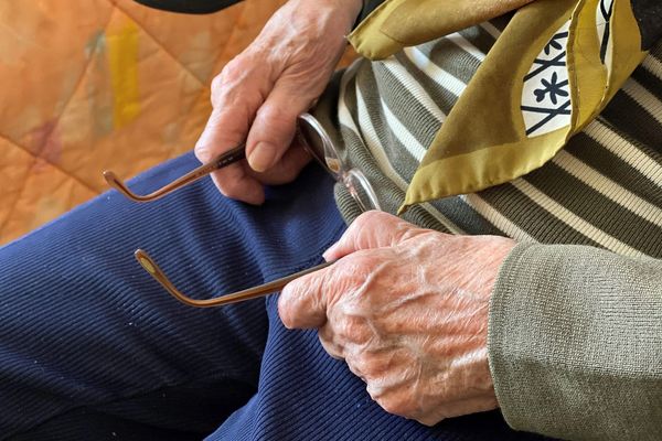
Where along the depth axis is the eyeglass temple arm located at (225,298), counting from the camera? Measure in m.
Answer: 0.593m
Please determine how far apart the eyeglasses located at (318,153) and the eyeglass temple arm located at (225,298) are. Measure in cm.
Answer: 13.5cm
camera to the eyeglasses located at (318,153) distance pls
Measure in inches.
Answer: 27.4in
